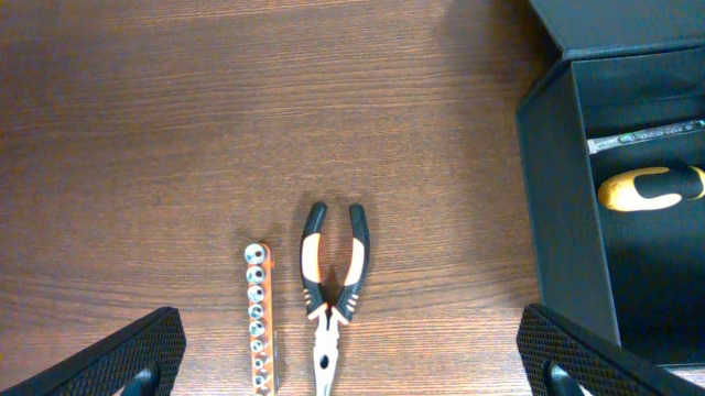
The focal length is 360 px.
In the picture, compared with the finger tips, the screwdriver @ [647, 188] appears higher.
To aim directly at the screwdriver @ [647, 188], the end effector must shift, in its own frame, down.
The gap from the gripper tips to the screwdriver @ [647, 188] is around 261 mm.
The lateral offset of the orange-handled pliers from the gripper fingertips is 15 mm to the left.
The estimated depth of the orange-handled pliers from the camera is 272 mm.
